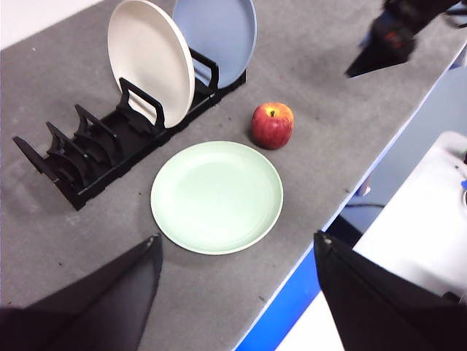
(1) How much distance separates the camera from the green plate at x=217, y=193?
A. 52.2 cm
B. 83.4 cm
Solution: A.
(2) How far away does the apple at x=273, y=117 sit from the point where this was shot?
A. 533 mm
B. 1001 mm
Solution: A.
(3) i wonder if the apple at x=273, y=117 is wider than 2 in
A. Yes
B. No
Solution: A.
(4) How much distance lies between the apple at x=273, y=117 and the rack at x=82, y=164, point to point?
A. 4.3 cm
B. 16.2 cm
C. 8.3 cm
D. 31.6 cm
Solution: D.
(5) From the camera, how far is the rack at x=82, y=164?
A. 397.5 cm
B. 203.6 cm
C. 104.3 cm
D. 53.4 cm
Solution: D.
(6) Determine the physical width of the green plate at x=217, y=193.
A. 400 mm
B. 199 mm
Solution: B.
